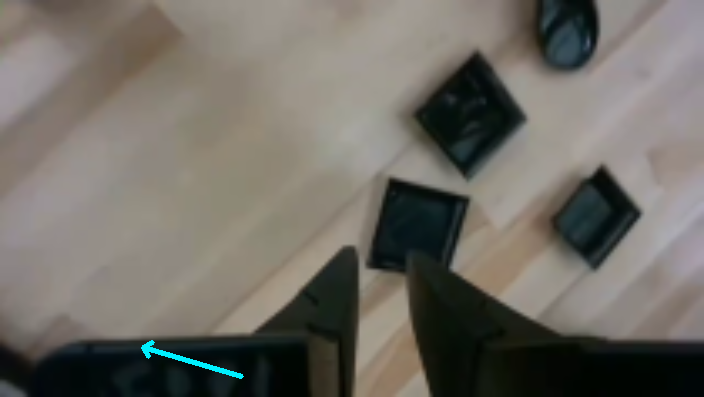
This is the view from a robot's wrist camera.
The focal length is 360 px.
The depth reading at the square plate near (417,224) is 0.249 metres.
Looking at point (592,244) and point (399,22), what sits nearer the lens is point (399,22).
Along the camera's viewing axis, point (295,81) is 0.224 metres out.
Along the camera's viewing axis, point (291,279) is 0.247 metres out.
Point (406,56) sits 0.237 metres from the camera.
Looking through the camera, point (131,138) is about 0.209 metres away.
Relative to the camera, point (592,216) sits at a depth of 0.286 metres.
